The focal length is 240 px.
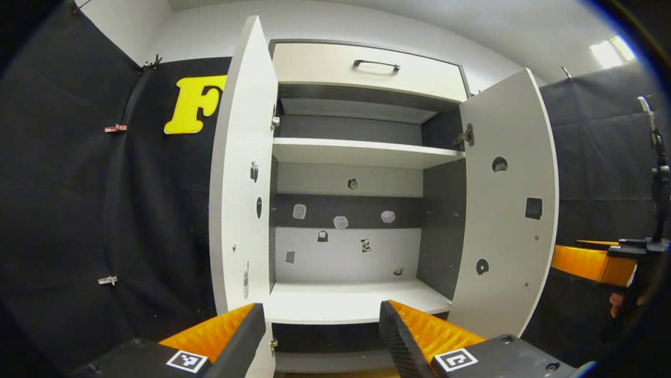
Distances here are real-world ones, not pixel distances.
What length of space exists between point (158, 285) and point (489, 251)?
1.141m

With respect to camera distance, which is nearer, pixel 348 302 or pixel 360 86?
pixel 360 86

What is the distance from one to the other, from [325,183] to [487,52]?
1.628m

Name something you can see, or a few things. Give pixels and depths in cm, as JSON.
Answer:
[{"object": "tall shoe cabinet", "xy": [359, 177], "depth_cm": 79.3}]

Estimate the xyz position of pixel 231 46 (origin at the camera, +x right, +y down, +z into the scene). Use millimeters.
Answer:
(-493, -808, 881)

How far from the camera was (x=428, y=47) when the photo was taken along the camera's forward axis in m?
1.089

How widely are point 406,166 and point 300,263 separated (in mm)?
519

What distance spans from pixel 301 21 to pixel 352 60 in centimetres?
89.1

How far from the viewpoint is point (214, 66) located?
0.837m

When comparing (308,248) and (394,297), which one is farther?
(308,248)

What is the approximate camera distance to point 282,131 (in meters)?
0.759

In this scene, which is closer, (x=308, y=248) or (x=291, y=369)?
(x=291, y=369)

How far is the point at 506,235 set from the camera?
14.08 inches

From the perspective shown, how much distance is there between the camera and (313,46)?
1.638 feet

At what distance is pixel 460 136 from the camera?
529 millimetres

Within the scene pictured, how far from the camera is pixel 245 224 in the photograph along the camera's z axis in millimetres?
302

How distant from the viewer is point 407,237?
798 mm

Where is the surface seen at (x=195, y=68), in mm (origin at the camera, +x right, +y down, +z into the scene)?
(-633, -642, 812)
